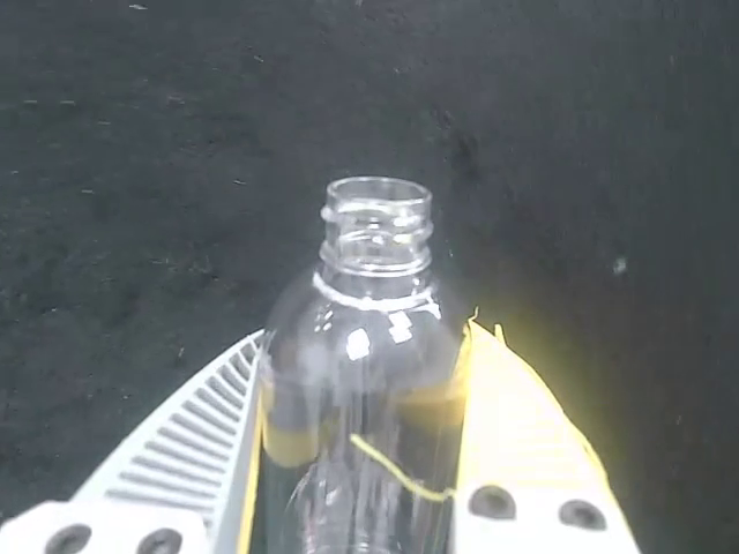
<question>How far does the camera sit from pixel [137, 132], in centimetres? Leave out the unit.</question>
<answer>19.7</answer>
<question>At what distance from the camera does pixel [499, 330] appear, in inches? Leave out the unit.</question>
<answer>8.5</answer>
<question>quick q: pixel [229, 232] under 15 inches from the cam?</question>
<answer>yes</answer>
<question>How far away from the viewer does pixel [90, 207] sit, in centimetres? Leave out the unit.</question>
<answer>18.5</answer>
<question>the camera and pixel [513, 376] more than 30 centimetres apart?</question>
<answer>no</answer>
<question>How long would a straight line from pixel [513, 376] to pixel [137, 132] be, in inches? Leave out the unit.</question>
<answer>6.4</answer>
